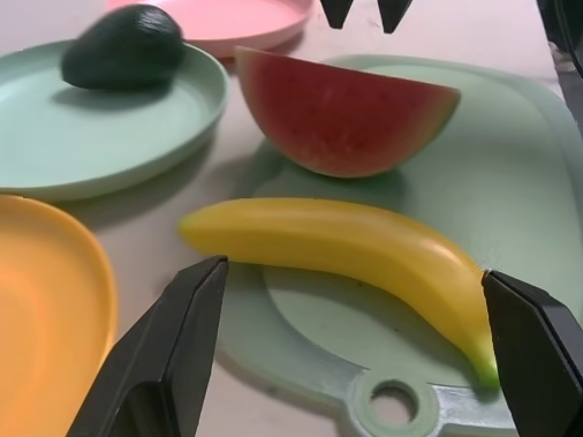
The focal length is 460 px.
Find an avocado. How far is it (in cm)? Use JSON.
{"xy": [122, 50], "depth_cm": 32.4}
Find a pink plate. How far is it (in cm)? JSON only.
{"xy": [220, 6], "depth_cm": 48.0}
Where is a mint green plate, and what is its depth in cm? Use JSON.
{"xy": [20, 137], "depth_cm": 31.0}
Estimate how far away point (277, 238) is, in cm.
21.5
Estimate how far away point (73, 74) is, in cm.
33.7
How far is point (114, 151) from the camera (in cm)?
30.3
